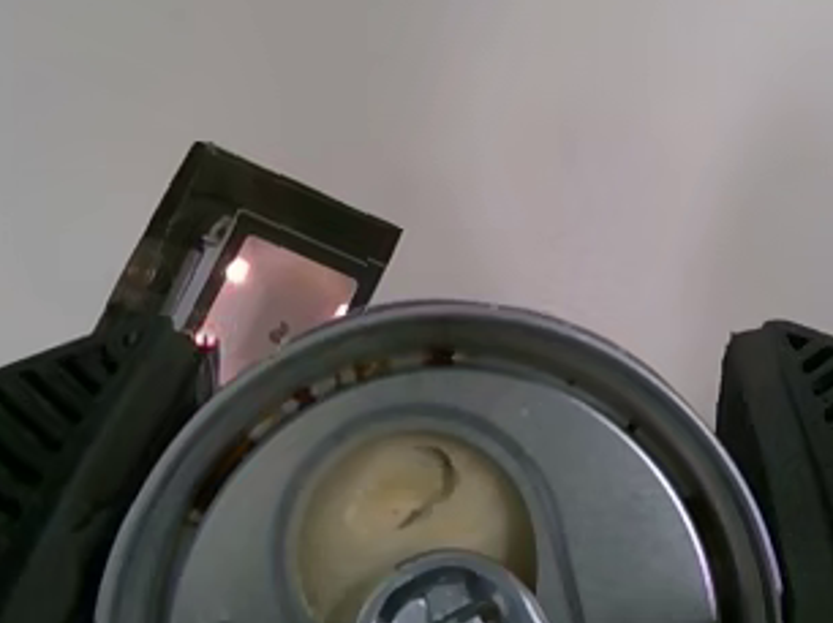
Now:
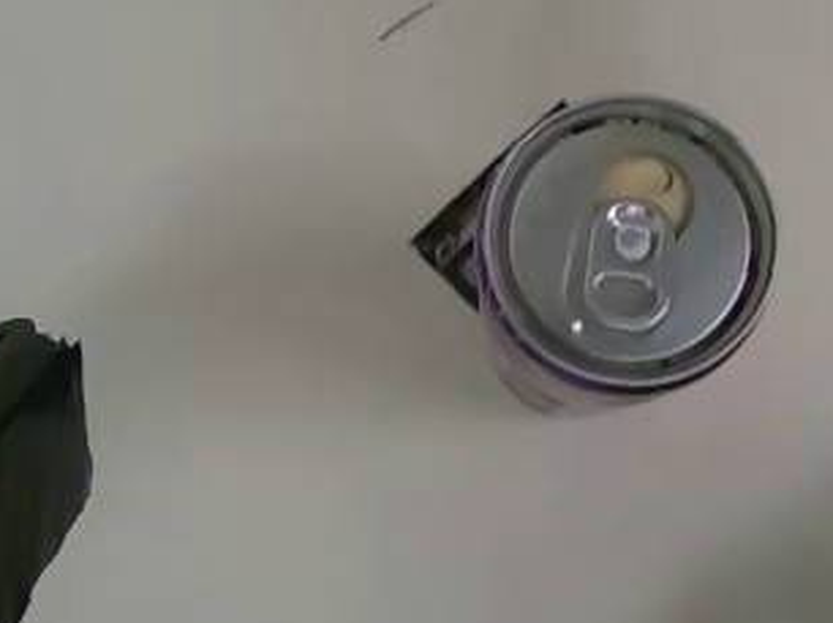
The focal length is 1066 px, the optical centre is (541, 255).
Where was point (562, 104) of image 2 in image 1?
[197, 146]
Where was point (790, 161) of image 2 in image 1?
[496, 111]
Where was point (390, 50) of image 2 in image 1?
out of view
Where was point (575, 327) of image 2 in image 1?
moved
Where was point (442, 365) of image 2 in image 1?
hidden
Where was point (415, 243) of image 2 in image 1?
hidden
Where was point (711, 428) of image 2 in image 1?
hidden
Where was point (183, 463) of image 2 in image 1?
out of view
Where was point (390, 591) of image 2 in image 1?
out of view
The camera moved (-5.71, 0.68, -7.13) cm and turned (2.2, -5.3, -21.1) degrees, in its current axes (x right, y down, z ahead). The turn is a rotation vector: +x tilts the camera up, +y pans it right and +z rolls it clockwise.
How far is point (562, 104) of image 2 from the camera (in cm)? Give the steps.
Same point in image 1: (197, 146)
Lens distortion: small
With the camera's turn undone = (197, 146) rotated by (-2.2, 5.3, 21.1) degrees = (355, 93)
Parallax in x = 355 - 562 = -207 px
Pixels from centre = 355 - 541 = -186 px
Depth = (focal length · move right - pixels from centre · move ahead) / parallax = (1066 · (-5.71) - (-186) · (-7.13)) / (-207) = (-6086.86 - 1326.18) / (-207) = -7413.04 / (-207) = 35.8 cm
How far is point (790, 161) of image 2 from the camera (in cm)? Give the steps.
Same point in image 1: (496, 111)
Lens distortion: small
With the camera's turn undone = (496, 111) rotated by (-2.2, 5.3, 21.1) degrees = (640, 163)
Parallax in x = 640 - 790 = -150 px
Pixels from centre = 640 - 541 = 99 px
Depth = (focal length · move right - pixels from centre · move ahead) / parallax = (1066 · (-5.71) - 99 · (-7.13)) / (-150) = (-6086.86 - (-705.87)) / (-150) = -5380.99 / (-150) = 35.9 cm
